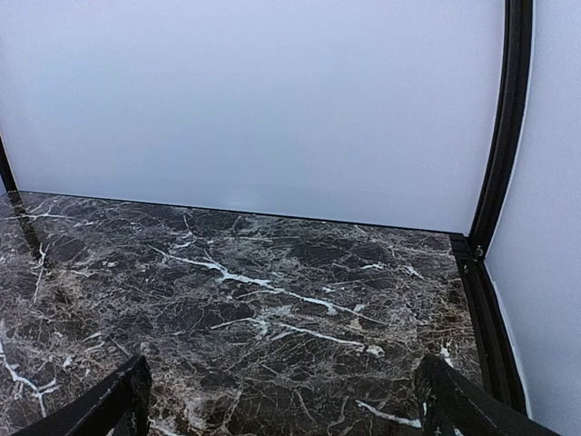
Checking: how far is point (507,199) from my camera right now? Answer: ~371 mm
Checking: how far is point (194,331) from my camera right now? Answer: ~287 mm
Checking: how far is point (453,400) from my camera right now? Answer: ~68 mm
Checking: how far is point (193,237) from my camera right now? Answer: ~435 mm
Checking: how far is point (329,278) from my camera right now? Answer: ~351 mm
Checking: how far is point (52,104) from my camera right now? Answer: ~530 mm
